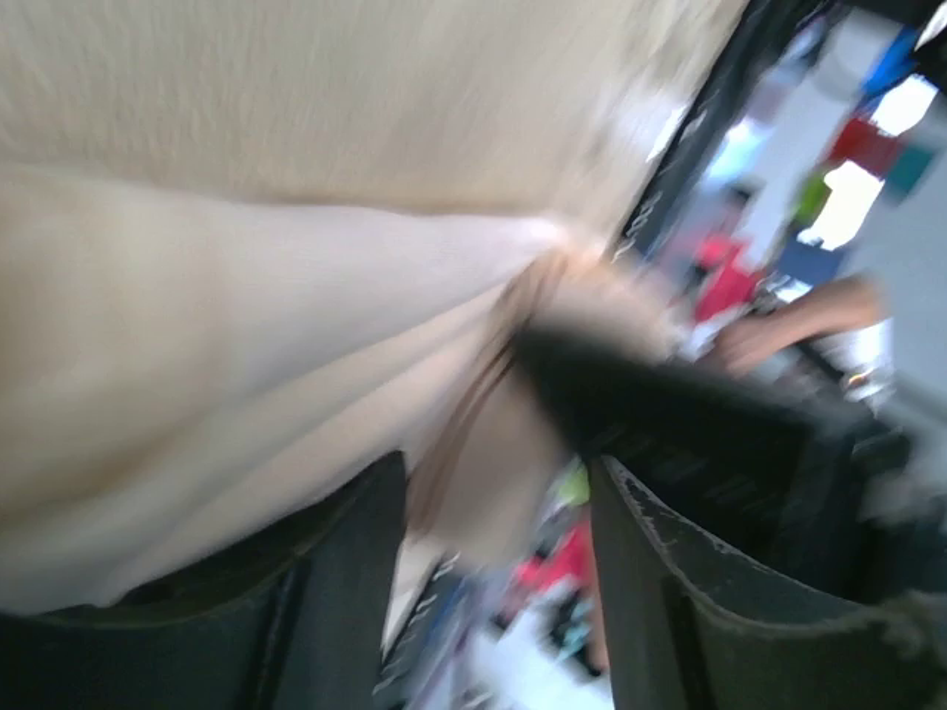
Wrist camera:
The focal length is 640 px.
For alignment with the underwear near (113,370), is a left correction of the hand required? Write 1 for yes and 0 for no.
1

